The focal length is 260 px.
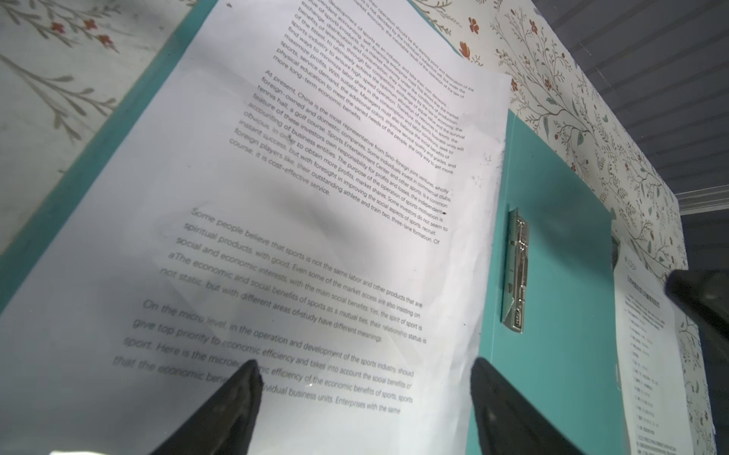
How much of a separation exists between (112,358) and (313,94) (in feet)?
0.485

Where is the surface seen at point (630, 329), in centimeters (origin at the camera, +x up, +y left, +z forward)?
(-12.7, -35.3, 33.9)

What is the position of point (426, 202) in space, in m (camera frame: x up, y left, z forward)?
(0.017, -0.045, 0.187)

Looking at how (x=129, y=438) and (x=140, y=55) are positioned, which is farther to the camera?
(x=140, y=55)

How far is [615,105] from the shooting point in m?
0.488

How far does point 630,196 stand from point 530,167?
0.324m

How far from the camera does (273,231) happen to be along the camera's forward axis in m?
0.129

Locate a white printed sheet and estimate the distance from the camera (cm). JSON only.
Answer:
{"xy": [276, 197], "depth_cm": 13.2}

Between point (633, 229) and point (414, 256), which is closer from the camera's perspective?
point (414, 256)

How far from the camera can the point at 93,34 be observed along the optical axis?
0.106m

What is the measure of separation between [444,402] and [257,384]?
12.6cm

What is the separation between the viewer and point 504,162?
0.805ft

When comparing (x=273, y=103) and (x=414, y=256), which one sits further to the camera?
(x=414, y=256)

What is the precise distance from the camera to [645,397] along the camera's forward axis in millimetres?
328

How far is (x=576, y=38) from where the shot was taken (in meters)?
0.413

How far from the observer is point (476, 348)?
0.187 metres

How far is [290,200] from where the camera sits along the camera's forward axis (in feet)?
0.446

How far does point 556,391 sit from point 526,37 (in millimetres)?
377
